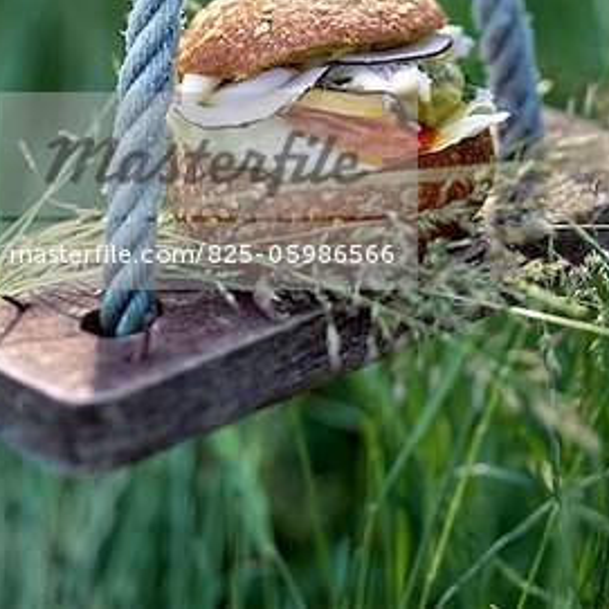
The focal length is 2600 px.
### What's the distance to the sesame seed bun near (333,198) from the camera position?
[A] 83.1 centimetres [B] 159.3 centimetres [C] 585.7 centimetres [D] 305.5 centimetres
[A]

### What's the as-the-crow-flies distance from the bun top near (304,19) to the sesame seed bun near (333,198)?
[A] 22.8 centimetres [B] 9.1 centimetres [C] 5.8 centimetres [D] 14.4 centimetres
[C]

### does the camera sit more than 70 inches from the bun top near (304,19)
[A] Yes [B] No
[B]

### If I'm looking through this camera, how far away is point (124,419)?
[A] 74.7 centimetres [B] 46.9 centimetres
[A]

